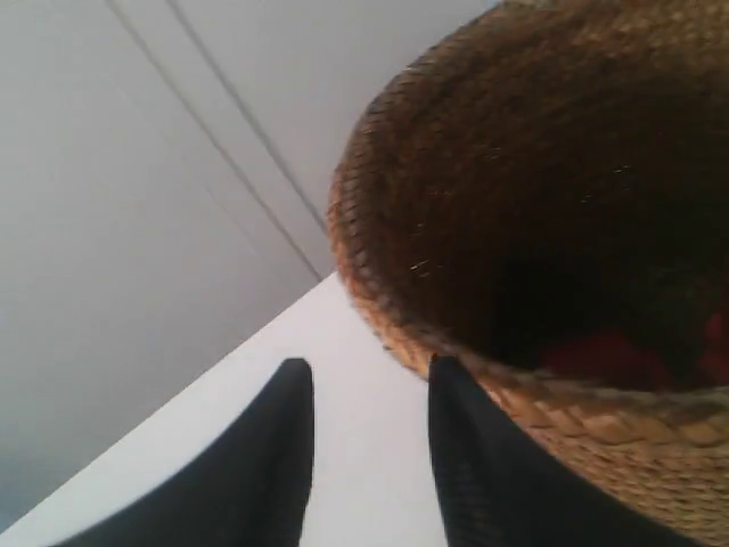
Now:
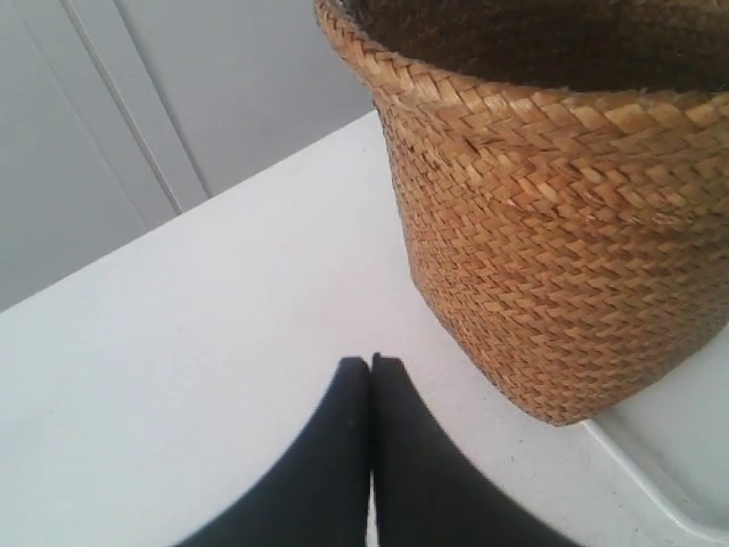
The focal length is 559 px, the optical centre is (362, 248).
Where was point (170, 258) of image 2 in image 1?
[295, 340]
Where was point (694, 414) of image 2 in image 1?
out of view
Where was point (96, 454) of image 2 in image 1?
out of view
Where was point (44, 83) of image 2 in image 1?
[180, 184]
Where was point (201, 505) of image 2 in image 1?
out of view
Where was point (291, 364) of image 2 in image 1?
[406, 466]
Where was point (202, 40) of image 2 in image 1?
[309, 113]
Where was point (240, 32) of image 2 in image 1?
[345, 96]
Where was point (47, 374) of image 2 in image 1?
hidden
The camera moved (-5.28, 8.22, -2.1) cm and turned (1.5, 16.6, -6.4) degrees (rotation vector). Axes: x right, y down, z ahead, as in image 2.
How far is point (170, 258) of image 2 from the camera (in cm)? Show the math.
Match in image 1: (295, 340)
Lens distortion: small
Without the rotation = (295, 340) rotated by (-1.5, -16.6, 6.4) degrees = (107, 345)
Shift in y = 345 − 258 = 87 px
Pixels from centre = 345 − 248 = 97 px
Depth = (focal length × move down − pixels from centre × move ahead) ÷ shift = (559 × 8.22 − 97 × (-2.1)) ÷ 87 = (4594.98 − (-203.7)) ÷ 87 = 4798.68 ÷ 87 = 55.2 cm
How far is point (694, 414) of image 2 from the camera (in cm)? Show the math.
Match in image 1: out of view, so can't triangulate
Depth by eye ≈ 34.4 cm
